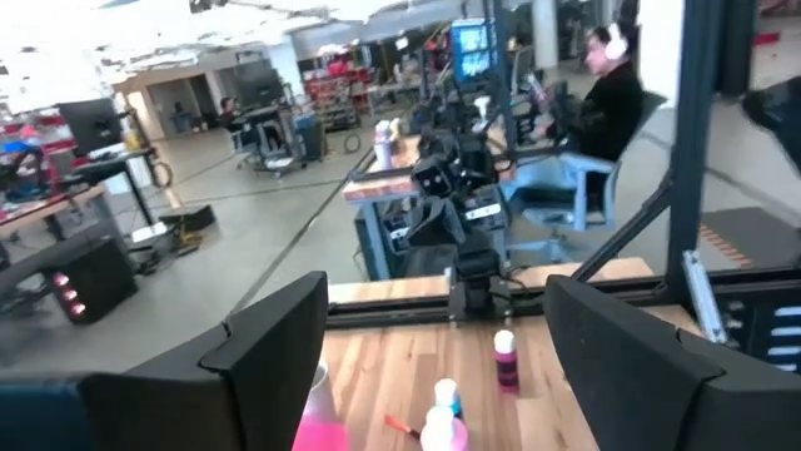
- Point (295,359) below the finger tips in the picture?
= yes
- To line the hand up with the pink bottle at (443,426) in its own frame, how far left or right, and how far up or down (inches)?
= 1.2 to the right, 11.0 down
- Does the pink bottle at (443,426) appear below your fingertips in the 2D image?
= yes
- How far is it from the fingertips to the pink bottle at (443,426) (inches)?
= 14.3
